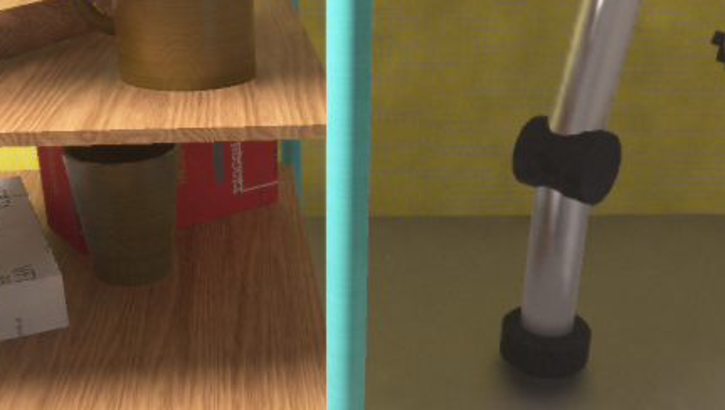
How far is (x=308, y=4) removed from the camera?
3.192 ft

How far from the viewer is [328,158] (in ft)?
1.184

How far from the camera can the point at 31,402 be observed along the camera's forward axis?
0.430 m

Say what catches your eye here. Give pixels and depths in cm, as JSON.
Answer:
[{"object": "box", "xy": [15, 259], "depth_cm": 50.4}]

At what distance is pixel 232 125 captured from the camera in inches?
13.98

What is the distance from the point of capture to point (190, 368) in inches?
18.15

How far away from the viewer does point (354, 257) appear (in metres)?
0.374

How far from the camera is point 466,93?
1.024m
